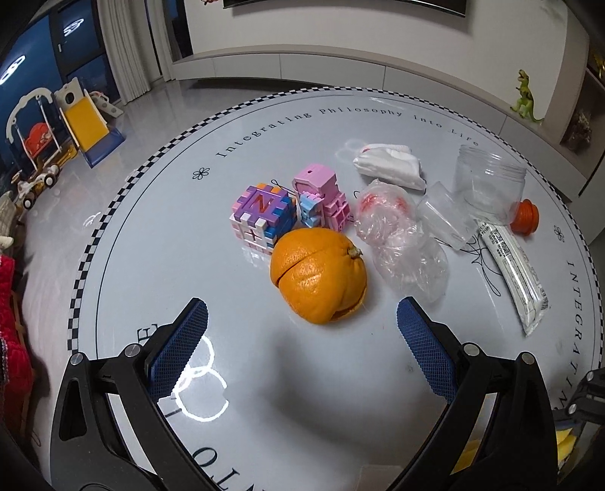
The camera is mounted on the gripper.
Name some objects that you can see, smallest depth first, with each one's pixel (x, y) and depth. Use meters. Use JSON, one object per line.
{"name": "orange fruit", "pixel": [320, 274], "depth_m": 0.131}
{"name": "crumpled clear plastic bag", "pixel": [411, 261], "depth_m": 0.146}
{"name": "clear plastic jar", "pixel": [492, 185], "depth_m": 0.161}
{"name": "colorful puzzle cube", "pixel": [264, 213], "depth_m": 0.166}
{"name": "colorful puzzle cube", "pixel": [322, 203], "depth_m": 0.172}
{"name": "clear plastic cup", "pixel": [449, 220], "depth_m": 0.189}
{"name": "white tube packet", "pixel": [396, 164], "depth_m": 0.208}

